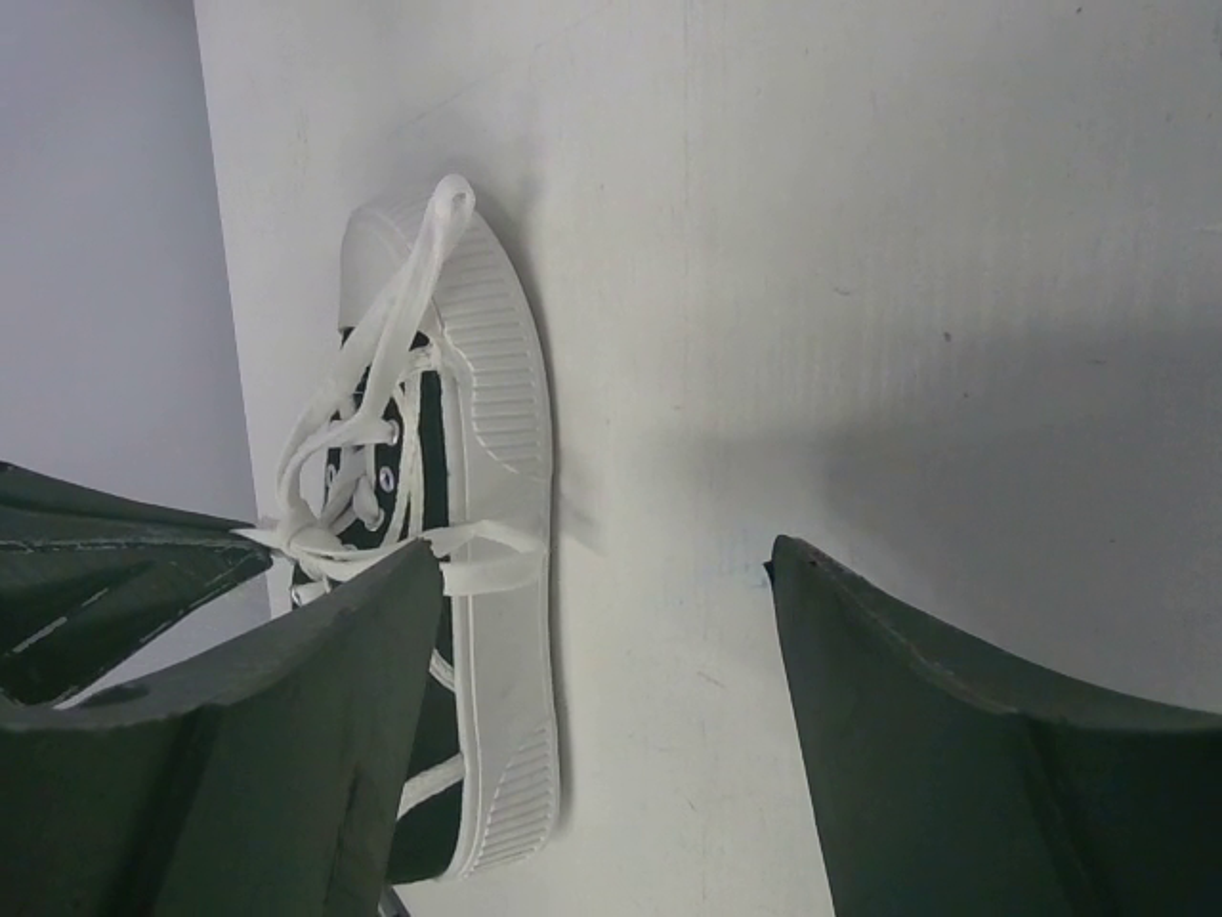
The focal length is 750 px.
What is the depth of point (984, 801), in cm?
6.6
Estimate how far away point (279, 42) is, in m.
0.423
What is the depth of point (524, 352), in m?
0.229
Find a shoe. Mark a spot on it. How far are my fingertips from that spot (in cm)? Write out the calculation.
Where the fingertips would meet: pixel (606, 556), depth ≈ 14.9 cm
Shoe: pixel (430, 411), depth ≈ 22.4 cm
Forward = object depth - fingertip depth = 22.4 - 14.9 = 7.5 cm
Right of the fingertips ≈ -5.4 cm
Down from the fingertips ≈ -3.5 cm
Total distance = √(forward² + right² + down²) = √(7.5² + (-5.4)² + (-3.5)²) = 9.9 cm
